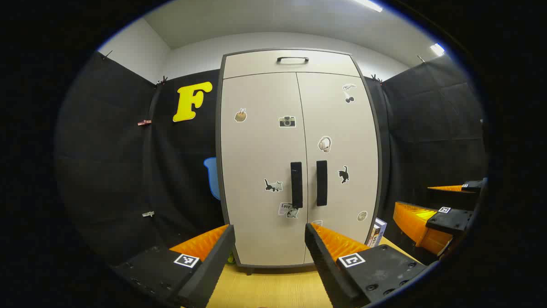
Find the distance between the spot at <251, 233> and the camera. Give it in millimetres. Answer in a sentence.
From where the picture was taken, the spot at <251, 233> is about 424 millimetres away.
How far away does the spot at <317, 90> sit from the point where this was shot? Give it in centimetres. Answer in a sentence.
The estimated depth of the spot at <317, 90> from the camera is 41.8 centimetres.
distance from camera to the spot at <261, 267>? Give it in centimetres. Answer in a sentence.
The spot at <261, 267> is at a depth of 42.9 centimetres.
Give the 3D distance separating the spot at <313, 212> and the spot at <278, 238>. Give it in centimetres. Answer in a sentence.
Measured in 3D, the distance from the spot at <313, 212> to the spot at <278, 238> is 16.0 centimetres.
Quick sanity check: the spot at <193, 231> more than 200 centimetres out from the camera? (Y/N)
N
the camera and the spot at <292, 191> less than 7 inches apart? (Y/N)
N
